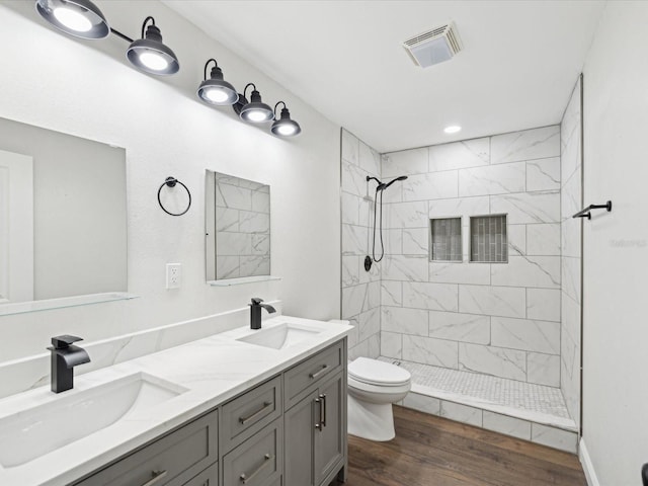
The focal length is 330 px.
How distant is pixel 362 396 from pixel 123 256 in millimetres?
1879

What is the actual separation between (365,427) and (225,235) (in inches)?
71.1

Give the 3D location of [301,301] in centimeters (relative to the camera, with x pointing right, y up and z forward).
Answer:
(-18, -45, 255)

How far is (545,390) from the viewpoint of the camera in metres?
3.02

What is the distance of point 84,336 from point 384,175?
11.0 feet

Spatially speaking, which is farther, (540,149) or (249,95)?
(540,149)

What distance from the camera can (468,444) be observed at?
2.44m

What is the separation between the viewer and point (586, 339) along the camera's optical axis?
6.65ft

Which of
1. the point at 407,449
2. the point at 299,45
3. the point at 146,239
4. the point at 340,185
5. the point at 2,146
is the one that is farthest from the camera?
the point at 340,185

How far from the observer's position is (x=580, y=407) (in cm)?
220

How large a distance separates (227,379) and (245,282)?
838 millimetres

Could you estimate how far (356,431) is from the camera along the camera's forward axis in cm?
255

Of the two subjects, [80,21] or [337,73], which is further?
[337,73]

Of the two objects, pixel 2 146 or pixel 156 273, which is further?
pixel 156 273

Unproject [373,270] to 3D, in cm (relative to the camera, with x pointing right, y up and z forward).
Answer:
(55, -31, 373)

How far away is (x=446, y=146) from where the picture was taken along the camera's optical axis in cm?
361

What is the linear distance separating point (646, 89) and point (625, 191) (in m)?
0.40

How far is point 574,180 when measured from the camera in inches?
94.7

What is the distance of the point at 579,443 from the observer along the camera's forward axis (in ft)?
7.40

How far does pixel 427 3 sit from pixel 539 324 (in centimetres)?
290

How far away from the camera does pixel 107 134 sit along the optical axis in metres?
1.39

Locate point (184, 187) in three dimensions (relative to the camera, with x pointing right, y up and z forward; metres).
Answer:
(-0.70, 0.28, 1.68)

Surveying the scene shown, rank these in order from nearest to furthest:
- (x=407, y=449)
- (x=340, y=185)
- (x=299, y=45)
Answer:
(x=299, y=45), (x=407, y=449), (x=340, y=185)
